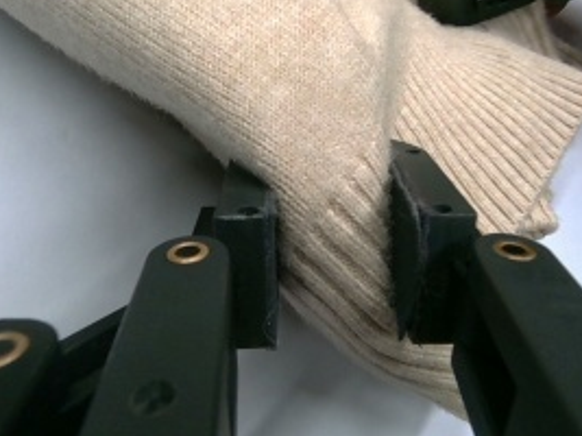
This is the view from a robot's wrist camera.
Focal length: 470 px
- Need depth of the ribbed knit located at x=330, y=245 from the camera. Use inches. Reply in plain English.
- 3.9in or so.
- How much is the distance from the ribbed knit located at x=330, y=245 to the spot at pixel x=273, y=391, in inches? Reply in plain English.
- Close to 1.6in.
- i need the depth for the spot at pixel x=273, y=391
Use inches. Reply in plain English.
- Roughly 4.4in from the viewpoint.
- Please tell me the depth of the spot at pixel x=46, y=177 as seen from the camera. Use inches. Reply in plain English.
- Depth: 4.6in.
